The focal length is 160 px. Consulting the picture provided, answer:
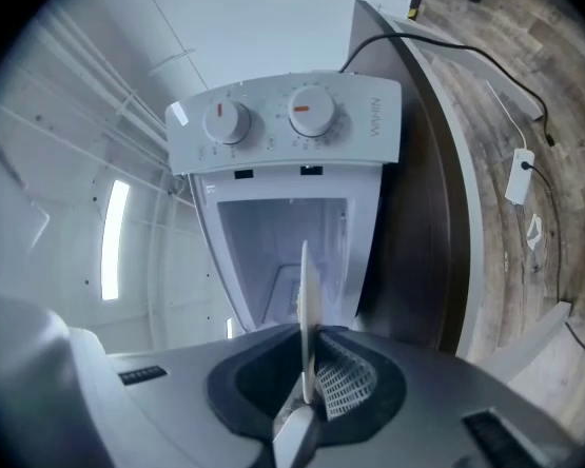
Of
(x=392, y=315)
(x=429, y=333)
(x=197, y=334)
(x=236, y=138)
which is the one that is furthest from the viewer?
(x=197, y=334)

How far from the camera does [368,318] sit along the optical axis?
0.239 metres

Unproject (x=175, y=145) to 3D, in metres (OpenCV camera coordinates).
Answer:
(-0.130, -0.098, 0.146)

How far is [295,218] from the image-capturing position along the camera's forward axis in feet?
1.585

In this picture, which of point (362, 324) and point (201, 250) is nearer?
point (362, 324)

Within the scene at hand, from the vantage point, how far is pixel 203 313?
3294 millimetres

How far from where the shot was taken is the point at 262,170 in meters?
0.180

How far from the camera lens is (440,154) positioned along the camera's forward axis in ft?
0.288

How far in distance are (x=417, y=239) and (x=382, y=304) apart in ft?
0.382

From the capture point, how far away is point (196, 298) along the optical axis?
3.148m

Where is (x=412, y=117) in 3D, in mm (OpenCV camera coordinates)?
(113, -117, 112)

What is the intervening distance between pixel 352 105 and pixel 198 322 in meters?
4.253

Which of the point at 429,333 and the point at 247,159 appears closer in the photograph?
the point at 429,333

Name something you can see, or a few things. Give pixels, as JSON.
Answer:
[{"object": "plate", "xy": [306, 289]}]

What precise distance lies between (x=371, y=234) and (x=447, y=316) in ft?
0.436

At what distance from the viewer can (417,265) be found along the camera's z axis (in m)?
0.119

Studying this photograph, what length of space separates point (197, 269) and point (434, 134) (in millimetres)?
3976

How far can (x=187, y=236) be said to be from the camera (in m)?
2.992
